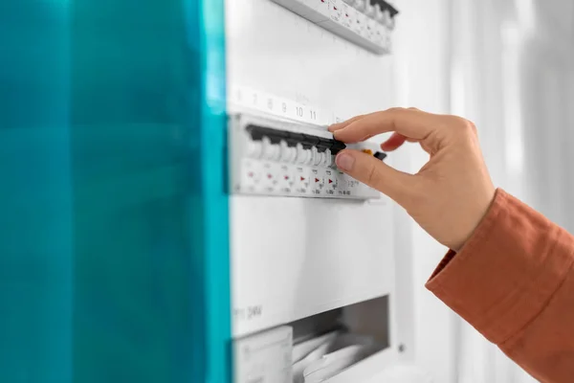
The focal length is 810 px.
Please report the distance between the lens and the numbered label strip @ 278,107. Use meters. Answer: Approximately 0.575 meters.
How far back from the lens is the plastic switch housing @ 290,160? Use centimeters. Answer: Approximately 55.6 centimeters.
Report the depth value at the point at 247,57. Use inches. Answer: Approximately 21.5 inches.
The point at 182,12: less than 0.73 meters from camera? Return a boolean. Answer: True
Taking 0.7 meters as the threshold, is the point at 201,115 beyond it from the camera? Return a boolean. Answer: False
